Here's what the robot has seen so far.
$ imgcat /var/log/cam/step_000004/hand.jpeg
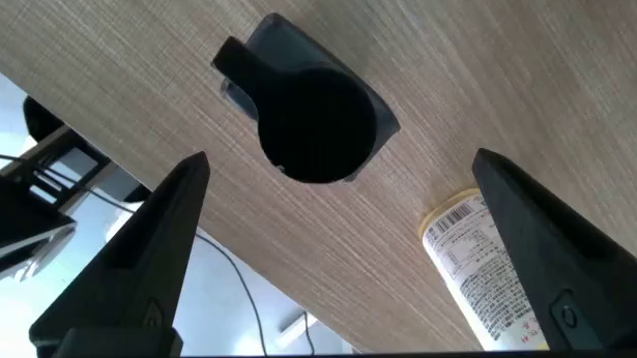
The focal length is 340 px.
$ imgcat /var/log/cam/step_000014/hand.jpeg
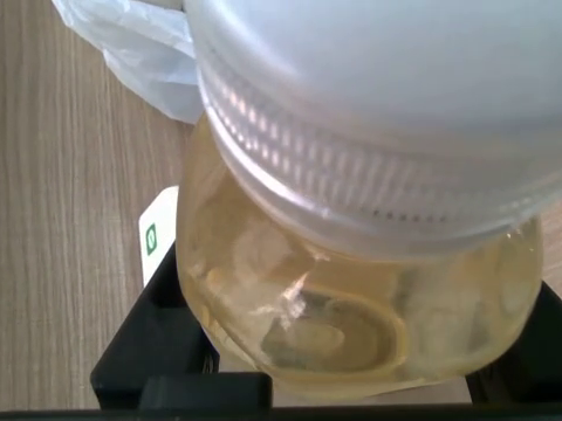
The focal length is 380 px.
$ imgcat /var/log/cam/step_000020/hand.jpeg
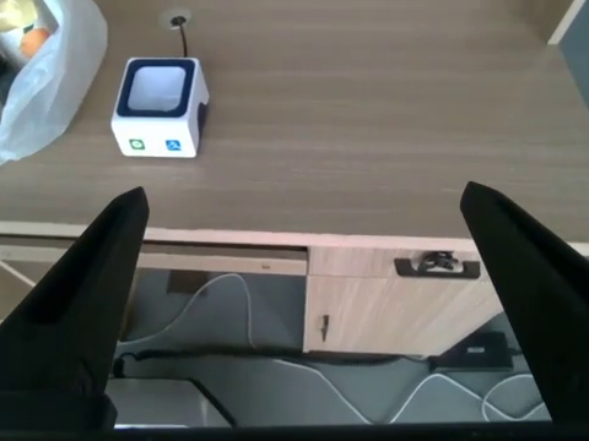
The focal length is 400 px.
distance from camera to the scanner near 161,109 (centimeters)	46.6
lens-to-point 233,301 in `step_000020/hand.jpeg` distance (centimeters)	111.8
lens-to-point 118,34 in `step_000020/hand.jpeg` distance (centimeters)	63.2
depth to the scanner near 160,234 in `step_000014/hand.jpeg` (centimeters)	23.3
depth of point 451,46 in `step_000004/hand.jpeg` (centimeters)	21.4
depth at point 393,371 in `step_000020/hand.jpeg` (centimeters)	109.1
